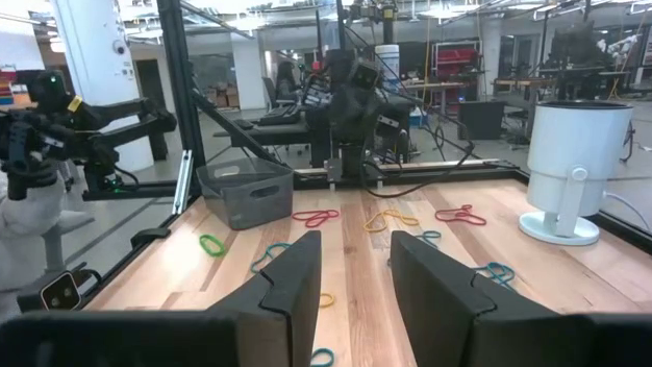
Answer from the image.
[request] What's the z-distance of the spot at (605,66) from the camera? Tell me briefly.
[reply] Roughly 368.3 centimetres.
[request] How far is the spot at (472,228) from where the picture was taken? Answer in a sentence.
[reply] It's roughly 54.3 centimetres from the lens.
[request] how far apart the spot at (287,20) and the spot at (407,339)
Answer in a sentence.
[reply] They're about 434.3 centimetres apart.
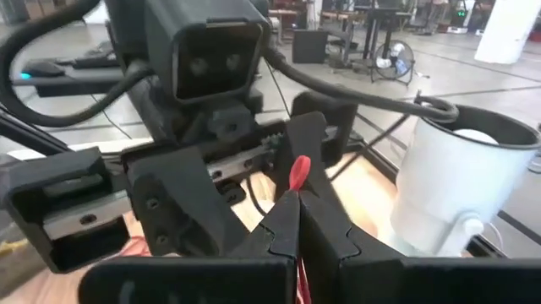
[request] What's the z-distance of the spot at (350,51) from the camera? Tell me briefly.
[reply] Roughly 485.9 centimetres.
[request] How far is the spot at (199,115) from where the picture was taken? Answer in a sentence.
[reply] It's roughly 14.3 centimetres from the lens.
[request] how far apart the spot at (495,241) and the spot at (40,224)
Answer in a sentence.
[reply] They're about 48.2 centimetres apart.
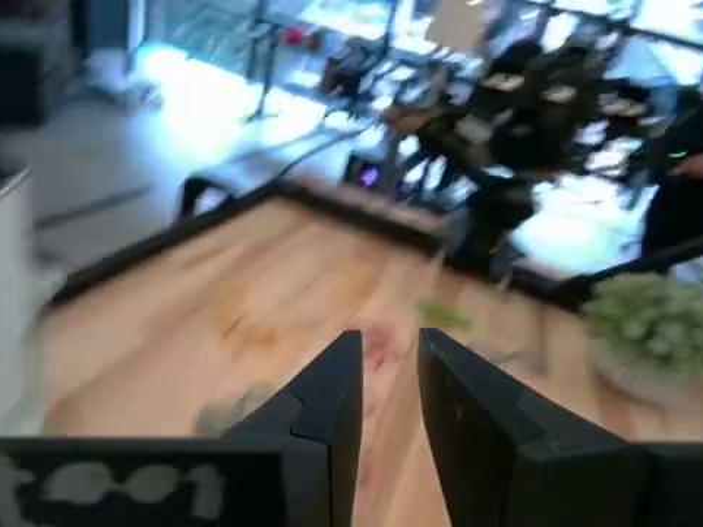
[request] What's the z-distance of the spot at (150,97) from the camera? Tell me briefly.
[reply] Roughly 404.5 centimetres.
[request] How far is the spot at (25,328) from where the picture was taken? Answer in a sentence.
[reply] It's roughly 29.2 centimetres from the lens.
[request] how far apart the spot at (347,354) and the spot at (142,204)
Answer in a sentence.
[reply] They're about 266.0 centimetres apart.
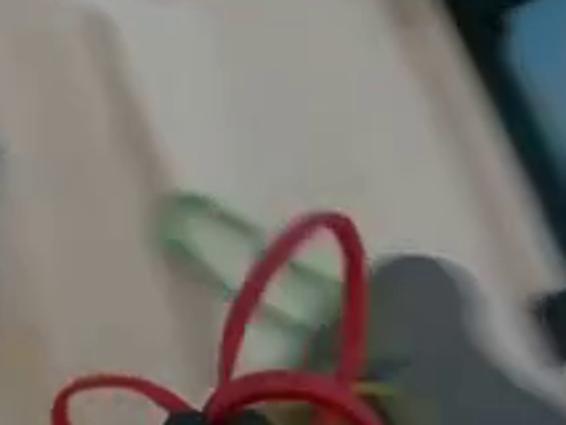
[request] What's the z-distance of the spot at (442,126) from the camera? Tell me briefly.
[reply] Roughly 35.3 centimetres.
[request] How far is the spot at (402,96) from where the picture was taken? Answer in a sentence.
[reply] It's roughly 35.5 centimetres from the lens.
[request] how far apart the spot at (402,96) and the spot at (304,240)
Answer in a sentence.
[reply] They're about 7.9 centimetres apart.
